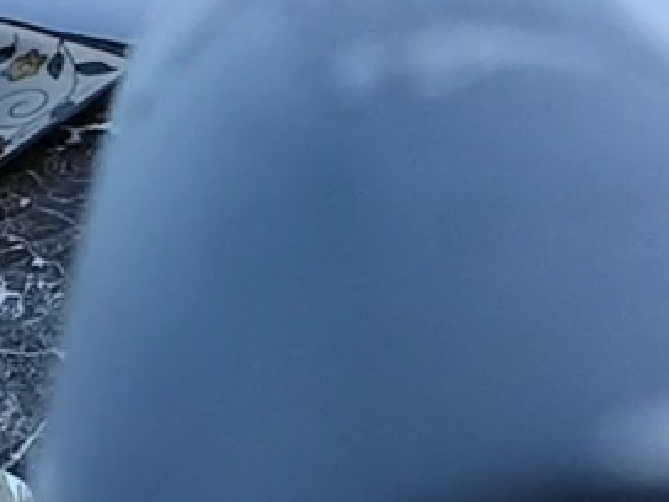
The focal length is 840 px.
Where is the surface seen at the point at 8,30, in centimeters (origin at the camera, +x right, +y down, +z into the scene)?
(-26.7, -18.7, 65.0)

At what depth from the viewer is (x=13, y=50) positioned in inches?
24.56

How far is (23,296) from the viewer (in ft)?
1.43

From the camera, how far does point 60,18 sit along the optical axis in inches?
27.22

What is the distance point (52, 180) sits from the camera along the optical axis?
0.51m

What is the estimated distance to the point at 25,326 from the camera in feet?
1.38

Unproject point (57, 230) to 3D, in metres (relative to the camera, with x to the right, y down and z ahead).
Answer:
(-0.160, -0.015, 0.474)

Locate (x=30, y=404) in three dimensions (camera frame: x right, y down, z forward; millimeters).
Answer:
(-146, 70, 381)

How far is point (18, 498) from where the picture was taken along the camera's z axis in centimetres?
32.7

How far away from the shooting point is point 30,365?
1.308 ft

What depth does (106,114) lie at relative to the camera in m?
0.56

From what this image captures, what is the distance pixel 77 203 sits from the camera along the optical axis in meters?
0.49
